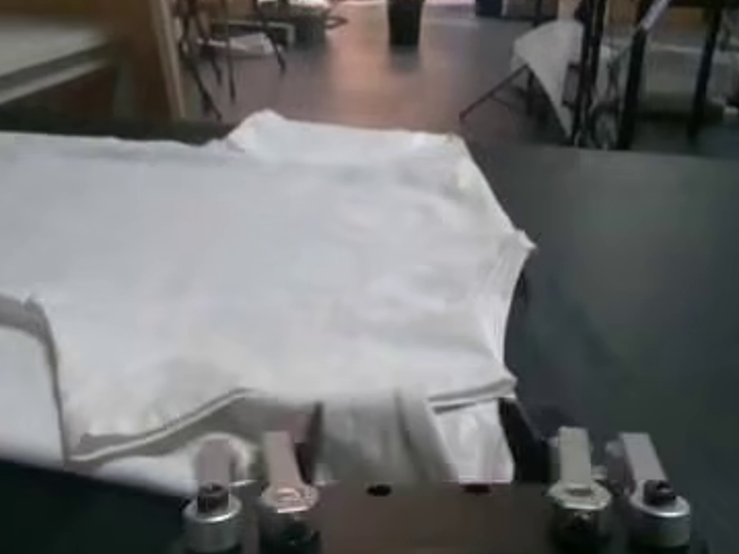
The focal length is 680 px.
Estimate the camera's range to the white T-shirt near (132, 260).
0.359 meters.

which one is more distant point (48, 427) or point (493, 272)
Point (493, 272).

I want to know how far point (532, 13) is from the camera.
6.030 meters.

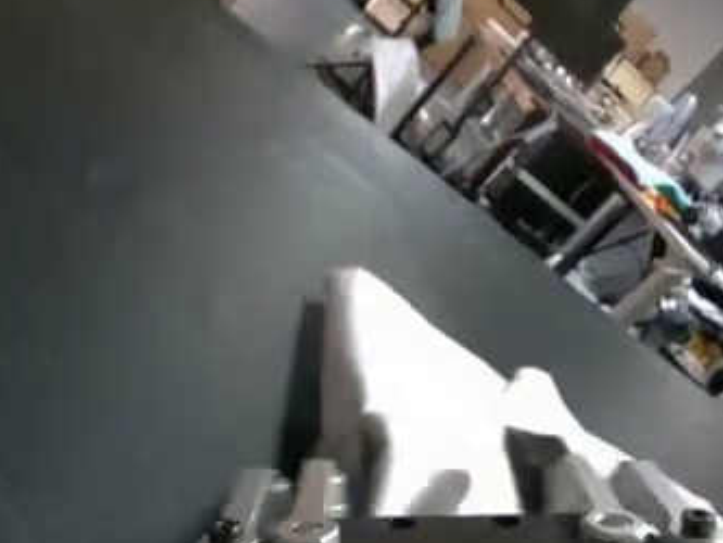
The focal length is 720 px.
Estimate the camera's range to point (31, 326).
0.209 meters.

which one is more distant point (90, 437) or point (198, 103)
Point (198, 103).

I want to know how far point (81, 163) is from the camera.
0.281 meters.

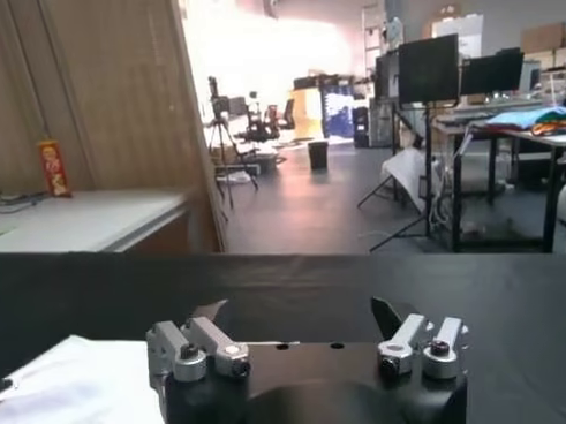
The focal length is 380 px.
Estimate the camera's range to the shirt near (74, 381).
0.407 meters.

which one is more distant point (286, 169) or point (25, 108)
Point (286, 169).

I want to know how far point (522, 228) is from the camera.
2.545 meters.

